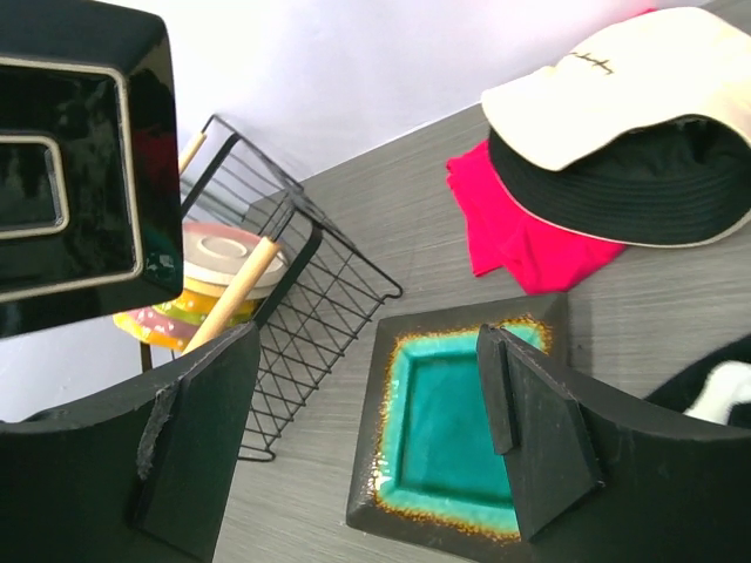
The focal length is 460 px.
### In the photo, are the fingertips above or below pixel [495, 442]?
above

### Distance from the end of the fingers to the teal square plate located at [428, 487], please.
11.6 inches

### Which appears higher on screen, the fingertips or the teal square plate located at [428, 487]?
the fingertips

